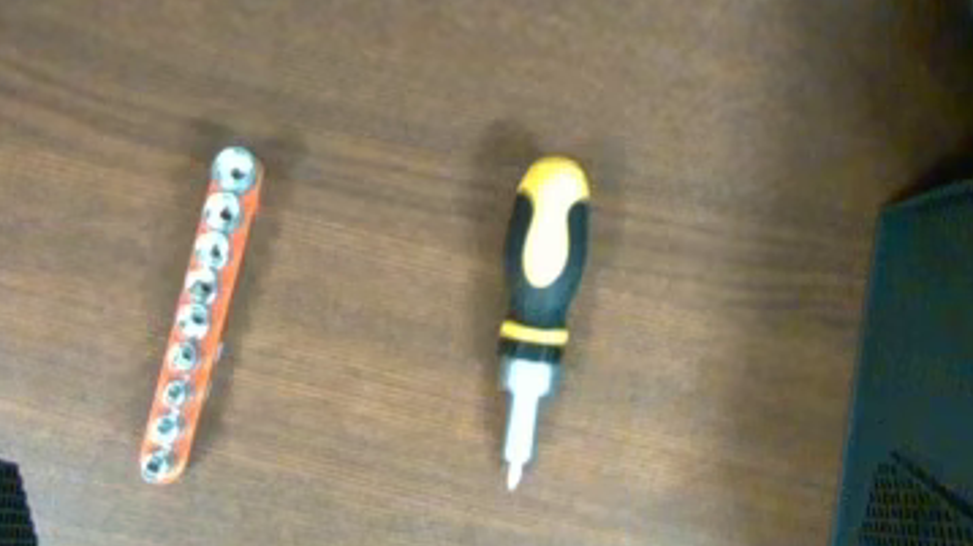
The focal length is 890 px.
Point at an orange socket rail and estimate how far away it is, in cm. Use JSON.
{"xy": [237, 172], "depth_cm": 32.2}
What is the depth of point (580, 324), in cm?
34.0
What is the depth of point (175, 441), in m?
0.309
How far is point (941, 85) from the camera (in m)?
0.369
